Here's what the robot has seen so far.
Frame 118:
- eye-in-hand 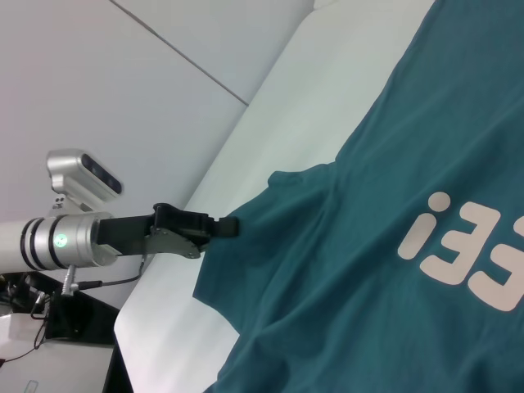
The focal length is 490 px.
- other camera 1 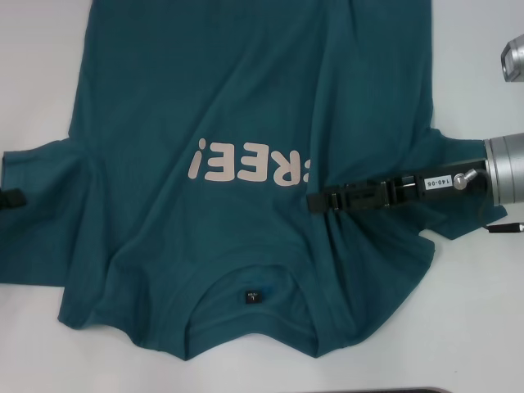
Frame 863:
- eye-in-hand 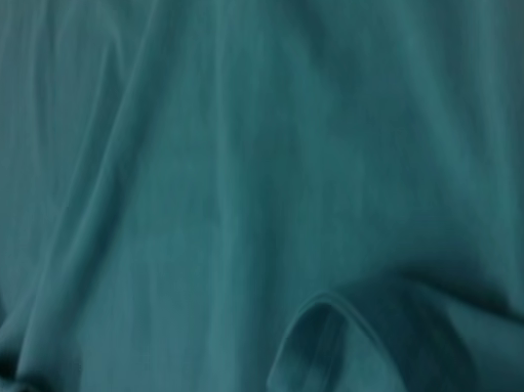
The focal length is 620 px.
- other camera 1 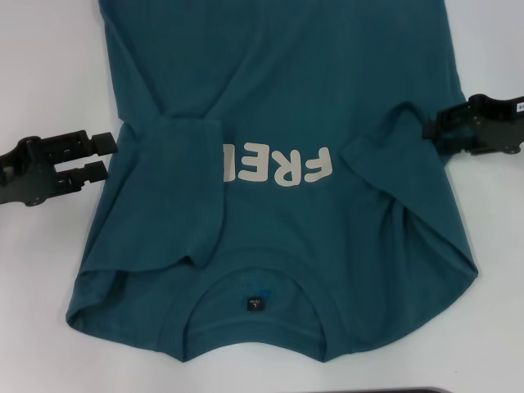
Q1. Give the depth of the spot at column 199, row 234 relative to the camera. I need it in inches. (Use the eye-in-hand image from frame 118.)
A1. Looks like 18.3 inches.

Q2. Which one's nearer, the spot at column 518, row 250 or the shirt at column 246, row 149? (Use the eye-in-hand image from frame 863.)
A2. The nearer one is the spot at column 518, row 250.

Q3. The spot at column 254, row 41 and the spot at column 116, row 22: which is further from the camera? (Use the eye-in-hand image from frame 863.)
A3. The spot at column 116, row 22 is farther.

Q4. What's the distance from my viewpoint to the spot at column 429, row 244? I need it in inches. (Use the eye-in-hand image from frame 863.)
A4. Roughly 8.6 inches from the viewpoint.

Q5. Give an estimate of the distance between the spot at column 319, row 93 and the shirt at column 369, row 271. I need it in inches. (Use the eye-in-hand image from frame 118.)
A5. That's roughly 12.7 inches.

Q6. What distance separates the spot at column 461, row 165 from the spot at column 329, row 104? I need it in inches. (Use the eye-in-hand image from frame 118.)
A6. They're about 10.7 inches apart.

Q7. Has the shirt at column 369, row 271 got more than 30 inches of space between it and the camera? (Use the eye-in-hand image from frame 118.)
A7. No.

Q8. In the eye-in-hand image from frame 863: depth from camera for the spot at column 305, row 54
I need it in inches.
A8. 10.7 inches, roughly.

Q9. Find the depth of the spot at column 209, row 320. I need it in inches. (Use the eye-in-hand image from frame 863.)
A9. The camera is 11.5 inches from the spot at column 209, row 320.

